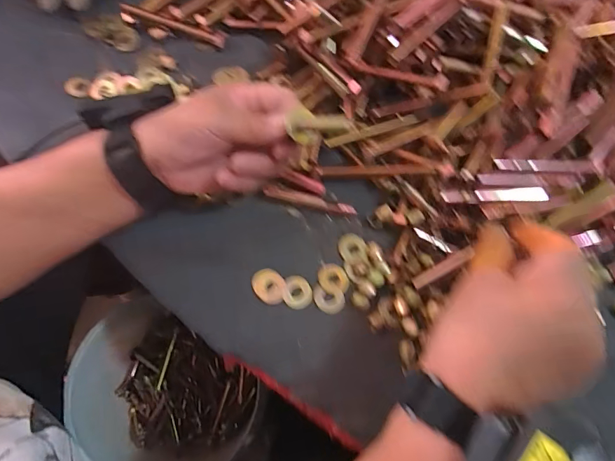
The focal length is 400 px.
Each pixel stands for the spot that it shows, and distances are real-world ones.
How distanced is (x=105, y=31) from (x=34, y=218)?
23.3 centimetres

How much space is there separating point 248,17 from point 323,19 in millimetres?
103

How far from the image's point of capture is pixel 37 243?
0.970ft

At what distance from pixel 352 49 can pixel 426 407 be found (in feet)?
0.943

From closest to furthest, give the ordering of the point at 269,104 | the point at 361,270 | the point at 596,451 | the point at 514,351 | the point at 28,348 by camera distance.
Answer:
the point at 596,451 → the point at 514,351 → the point at 269,104 → the point at 361,270 → the point at 28,348

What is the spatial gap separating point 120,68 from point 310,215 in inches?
9.74

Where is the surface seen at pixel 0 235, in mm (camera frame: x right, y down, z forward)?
(-227, 3, 292)

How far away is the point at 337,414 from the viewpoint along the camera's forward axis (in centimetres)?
31.7

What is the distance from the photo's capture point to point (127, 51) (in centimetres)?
40.6

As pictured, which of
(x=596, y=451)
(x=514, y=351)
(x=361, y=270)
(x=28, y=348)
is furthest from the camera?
(x=28, y=348)

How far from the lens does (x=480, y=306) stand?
0.751 ft

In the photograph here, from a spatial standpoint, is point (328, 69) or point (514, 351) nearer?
point (514, 351)

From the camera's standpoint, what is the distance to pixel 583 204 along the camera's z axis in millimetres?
328

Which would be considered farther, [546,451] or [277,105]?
[277,105]

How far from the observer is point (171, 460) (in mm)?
639

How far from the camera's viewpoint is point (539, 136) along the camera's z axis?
32.4 centimetres

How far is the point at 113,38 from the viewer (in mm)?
407

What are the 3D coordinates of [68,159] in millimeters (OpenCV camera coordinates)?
(-173, -52, 287)

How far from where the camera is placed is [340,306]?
12.92 inches

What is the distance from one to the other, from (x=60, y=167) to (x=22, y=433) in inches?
7.38

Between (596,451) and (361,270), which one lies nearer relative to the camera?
(596,451)

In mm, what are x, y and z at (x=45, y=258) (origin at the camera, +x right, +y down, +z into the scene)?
(-202, 22, 305)

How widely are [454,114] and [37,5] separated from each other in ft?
1.389
